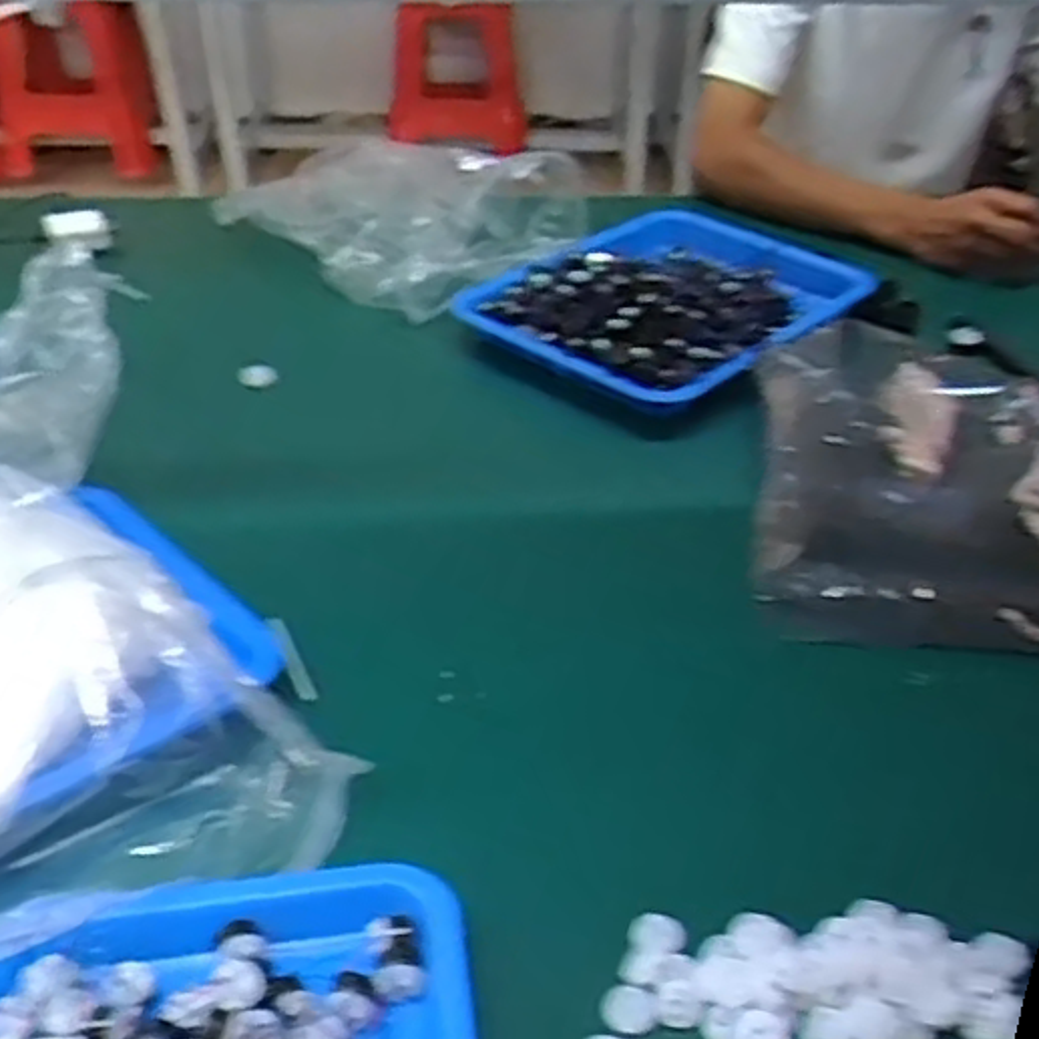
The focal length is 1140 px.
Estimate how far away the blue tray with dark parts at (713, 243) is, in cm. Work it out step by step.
Endpoints: (450, 312), (879, 280)
Actual span ≈ 38.7 cm
Span in pixels = √((879 − 450)² + (312 − 280)²) = 430 px
Depth = focal length × actual span ÷ span in pixels = 1140 × 38.7 ÷ 430 = 102.6 cm
